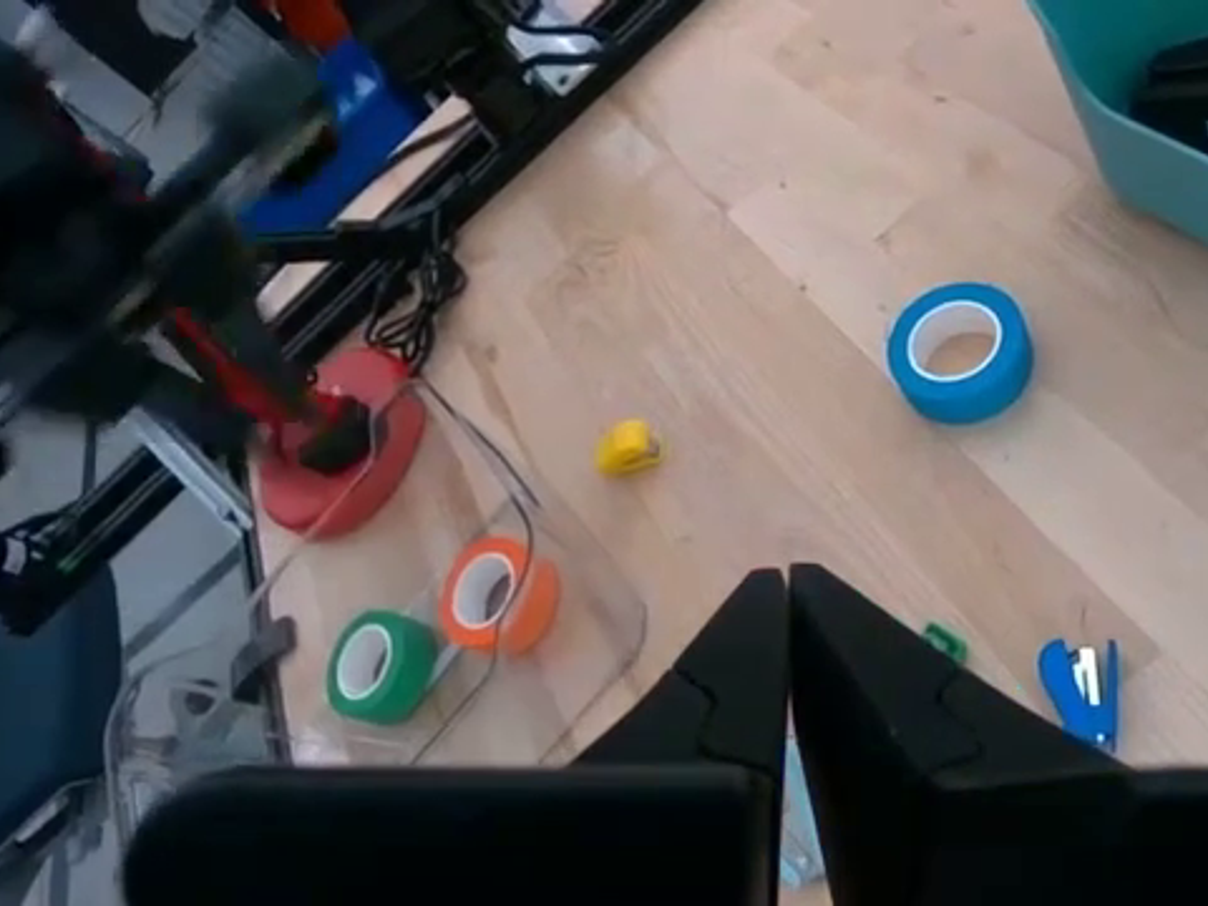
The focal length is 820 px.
Query: So how far away from us is the green tape roll at (383, 658) in this picture? [inches] Answer in JSON.
Result: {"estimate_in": 18.1}
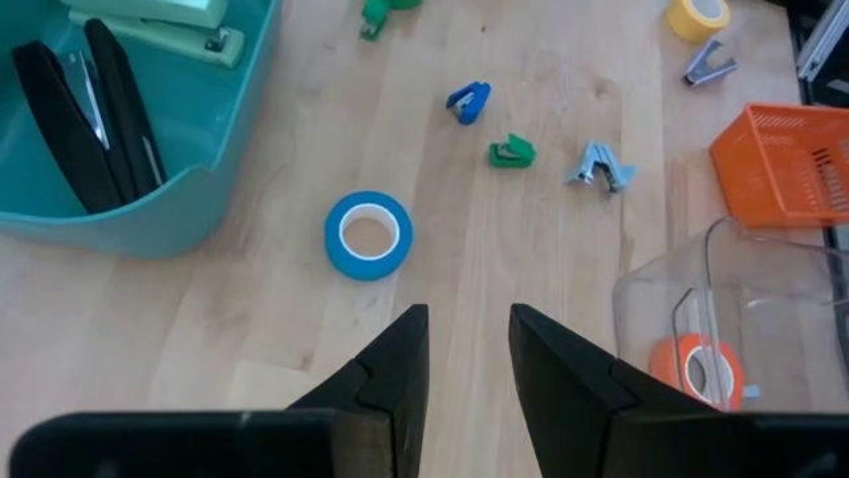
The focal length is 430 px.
Query: So how far away from us is the black stapler at (101, 144) in this picture? [inches] Answer in JSON.
Result: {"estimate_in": 10.8}
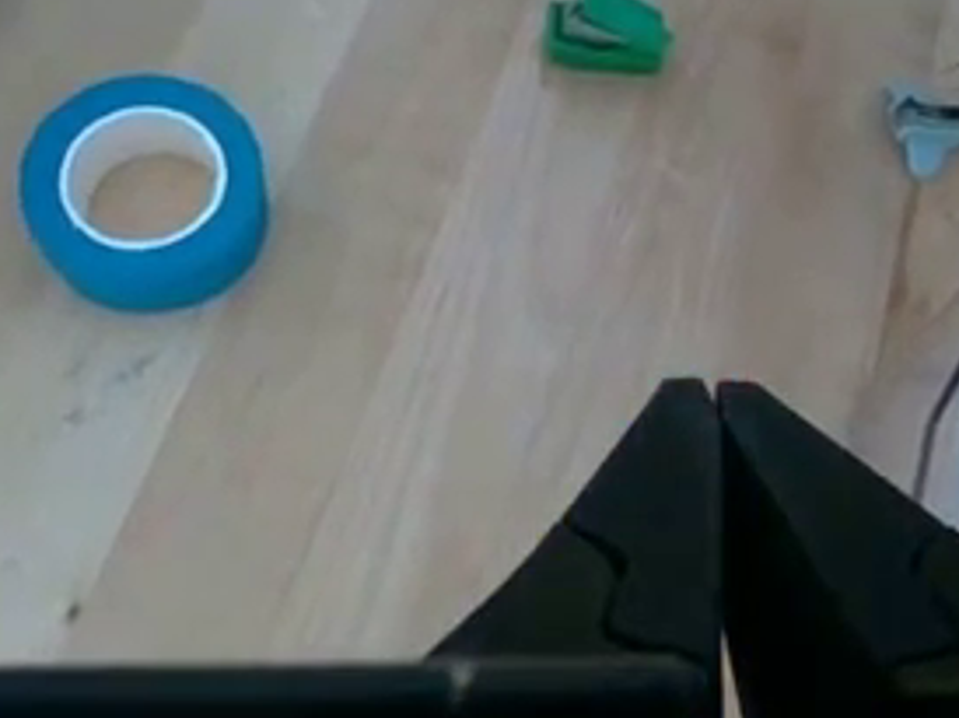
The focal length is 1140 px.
Query: So how far away from us is the blue tape roll at (145, 117) in this picture? [inches] Answer in JSON.
Result: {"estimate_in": 12.2}
